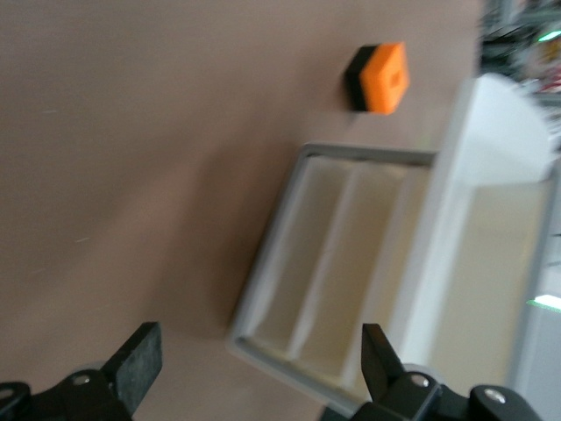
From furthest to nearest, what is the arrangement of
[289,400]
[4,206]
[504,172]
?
[289,400], [504,172], [4,206]

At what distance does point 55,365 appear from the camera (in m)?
0.269

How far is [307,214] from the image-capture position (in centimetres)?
44.6

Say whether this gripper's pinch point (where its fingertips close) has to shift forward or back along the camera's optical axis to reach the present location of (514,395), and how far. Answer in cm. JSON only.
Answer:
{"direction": "back", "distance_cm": 6.8}

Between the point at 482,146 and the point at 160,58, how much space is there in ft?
1.034

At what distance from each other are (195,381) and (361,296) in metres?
0.222

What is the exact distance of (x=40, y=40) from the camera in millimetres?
217

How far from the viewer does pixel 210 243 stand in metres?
0.374

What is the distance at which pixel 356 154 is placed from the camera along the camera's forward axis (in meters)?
0.418

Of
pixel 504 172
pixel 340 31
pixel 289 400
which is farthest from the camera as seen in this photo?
pixel 289 400

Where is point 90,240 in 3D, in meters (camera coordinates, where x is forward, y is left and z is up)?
(0.270, 0.154, -0.021)

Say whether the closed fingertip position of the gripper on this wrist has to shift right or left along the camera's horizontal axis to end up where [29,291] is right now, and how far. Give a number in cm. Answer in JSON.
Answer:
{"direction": "left", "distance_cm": 17.3}

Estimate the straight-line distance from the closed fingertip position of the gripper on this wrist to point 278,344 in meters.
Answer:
0.258

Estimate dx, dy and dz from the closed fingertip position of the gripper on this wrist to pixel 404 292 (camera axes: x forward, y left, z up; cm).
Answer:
(13.4, -11.7, -0.7)

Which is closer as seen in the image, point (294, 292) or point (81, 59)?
point (81, 59)

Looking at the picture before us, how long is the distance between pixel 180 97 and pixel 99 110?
0.074m

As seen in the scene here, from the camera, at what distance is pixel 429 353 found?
1.037 feet

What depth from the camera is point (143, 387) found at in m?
0.131

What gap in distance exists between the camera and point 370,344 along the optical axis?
13.5 centimetres

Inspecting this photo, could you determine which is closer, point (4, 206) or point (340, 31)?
point (4, 206)

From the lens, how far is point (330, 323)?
15.08 inches

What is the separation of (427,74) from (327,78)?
45.6 centimetres

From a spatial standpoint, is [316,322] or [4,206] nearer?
[4,206]

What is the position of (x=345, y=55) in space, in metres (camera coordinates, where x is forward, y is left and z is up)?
(0.507, -0.094, 0.238)

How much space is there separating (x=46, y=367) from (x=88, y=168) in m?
0.160

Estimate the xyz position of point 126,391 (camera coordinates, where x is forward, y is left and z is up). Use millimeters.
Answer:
(118, 55, -62)

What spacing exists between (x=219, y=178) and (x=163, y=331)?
169 millimetres
